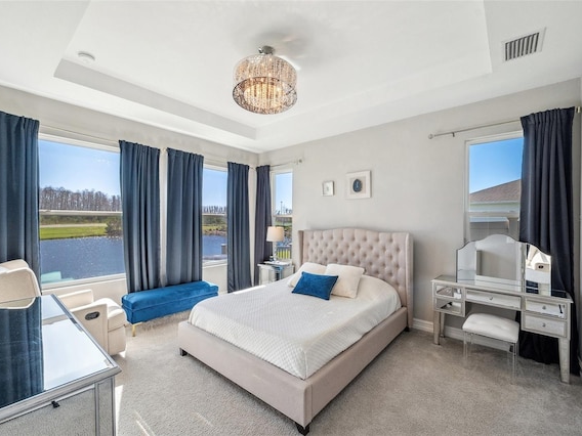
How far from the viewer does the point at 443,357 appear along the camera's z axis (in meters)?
2.76

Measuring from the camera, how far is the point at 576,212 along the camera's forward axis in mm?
2538

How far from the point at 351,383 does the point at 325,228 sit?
7.82 feet

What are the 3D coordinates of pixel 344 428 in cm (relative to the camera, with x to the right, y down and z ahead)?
(36, 140, 184)

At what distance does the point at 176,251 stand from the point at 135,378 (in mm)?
1847

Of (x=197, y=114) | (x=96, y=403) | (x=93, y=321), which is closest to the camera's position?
(x=96, y=403)

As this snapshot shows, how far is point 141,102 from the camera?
3060 mm

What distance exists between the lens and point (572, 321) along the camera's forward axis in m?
2.46

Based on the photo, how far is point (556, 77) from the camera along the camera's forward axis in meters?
2.56

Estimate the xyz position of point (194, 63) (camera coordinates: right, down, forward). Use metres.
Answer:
(-0.92, -1.46, 2.61)

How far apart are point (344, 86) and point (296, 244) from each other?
2.59 metres

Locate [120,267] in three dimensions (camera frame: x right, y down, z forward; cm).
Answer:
(-224, 65, 360)

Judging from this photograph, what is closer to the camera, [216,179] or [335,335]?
[335,335]

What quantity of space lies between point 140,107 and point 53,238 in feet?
5.87

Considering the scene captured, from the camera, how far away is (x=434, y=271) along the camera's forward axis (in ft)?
11.0

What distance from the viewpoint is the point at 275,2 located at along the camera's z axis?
1.89 meters

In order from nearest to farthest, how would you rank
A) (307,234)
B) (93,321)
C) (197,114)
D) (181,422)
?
(181,422), (93,321), (197,114), (307,234)

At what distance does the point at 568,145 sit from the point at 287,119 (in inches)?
122

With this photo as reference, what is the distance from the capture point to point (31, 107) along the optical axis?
9.31 ft

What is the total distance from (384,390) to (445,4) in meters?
2.89

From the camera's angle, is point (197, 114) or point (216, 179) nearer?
point (197, 114)

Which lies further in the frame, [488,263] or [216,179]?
[216,179]

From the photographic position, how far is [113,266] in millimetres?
3544
